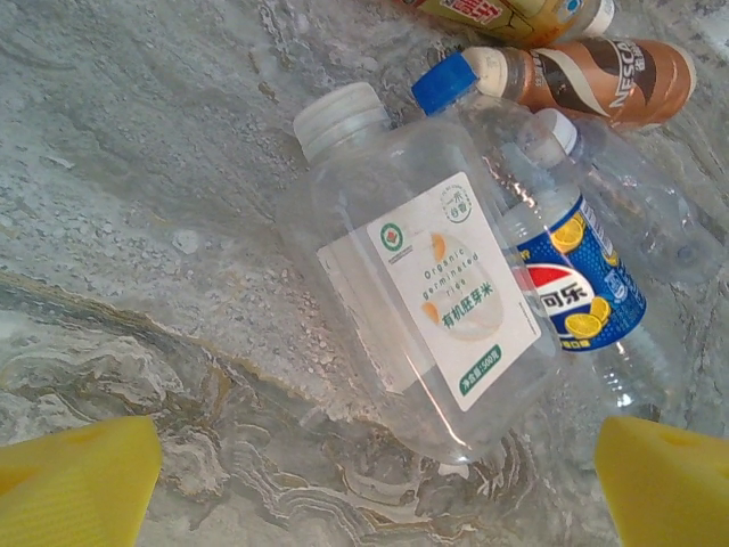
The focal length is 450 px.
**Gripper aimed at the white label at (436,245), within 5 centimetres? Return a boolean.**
true

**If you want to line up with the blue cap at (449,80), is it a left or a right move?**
My answer: right.

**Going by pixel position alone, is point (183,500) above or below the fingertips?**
In the shot, point (183,500) is below the fingertips.

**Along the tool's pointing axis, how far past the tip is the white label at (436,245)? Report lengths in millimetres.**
Something like 108 millimetres.

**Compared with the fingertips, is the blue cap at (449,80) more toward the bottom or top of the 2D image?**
The blue cap at (449,80) is nearer the top of the 2D image than the fingertips.

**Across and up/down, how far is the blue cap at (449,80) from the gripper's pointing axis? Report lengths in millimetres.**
You'd move 35 millimetres to the right and 63 millimetres up.

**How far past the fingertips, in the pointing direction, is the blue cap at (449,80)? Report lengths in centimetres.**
About 16.5 centimetres.

